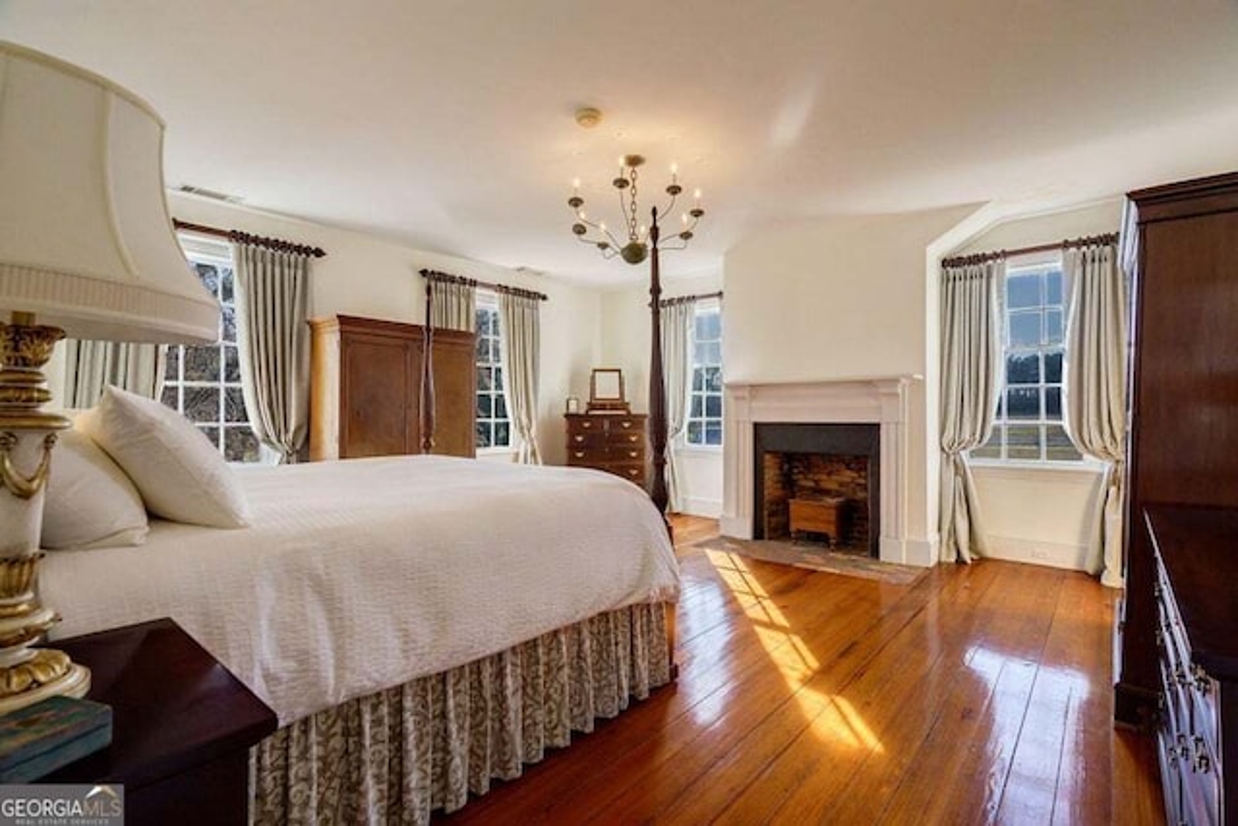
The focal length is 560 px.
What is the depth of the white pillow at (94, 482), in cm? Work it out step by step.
Edges: (72, 429), (72, 550)
Real size ≈ 23.8 cm
Size in the image = 550 − 429 = 121 px
Distance from the camera = focal length × real size ÷ size in the image = 560 × 23.8 ÷ 121 = 110.1 cm
